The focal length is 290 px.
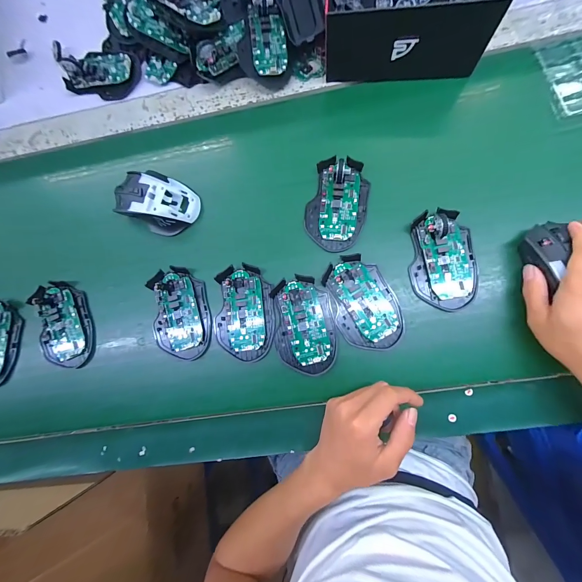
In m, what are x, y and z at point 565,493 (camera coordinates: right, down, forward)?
(0.624, 0.461, 0.654)

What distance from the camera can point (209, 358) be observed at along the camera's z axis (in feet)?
1.180

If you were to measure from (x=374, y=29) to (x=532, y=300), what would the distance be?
1.131 feet

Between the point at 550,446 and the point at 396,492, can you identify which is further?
the point at 550,446

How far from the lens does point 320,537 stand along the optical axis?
368 millimetres

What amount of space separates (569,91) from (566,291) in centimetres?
25.1

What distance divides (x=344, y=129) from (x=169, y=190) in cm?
26.7

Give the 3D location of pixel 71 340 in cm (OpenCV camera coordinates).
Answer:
(-28.5, 6.4, 37.4)

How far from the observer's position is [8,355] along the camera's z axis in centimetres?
38.0

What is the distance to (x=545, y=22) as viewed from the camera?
36.7 cm

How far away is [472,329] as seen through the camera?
0.334m

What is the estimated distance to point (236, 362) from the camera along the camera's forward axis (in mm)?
353

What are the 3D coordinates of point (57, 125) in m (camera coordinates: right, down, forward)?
(-0.353, -0.249, 0.435)

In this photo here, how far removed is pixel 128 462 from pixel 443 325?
41.5cm

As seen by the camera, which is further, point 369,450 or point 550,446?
point 550,446

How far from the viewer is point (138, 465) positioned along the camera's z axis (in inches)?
13.84

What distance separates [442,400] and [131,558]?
19.27 inches

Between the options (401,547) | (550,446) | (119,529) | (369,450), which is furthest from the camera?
(550,446)

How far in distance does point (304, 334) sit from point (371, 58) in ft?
1.132

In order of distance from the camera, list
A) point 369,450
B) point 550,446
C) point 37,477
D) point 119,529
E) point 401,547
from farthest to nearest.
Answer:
point 550,446, point 119,529, point 37,477, point 401,547, point 369,450

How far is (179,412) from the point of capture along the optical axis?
0.360m

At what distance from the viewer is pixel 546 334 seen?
0.948 feet

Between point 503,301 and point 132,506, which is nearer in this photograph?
point 503,301
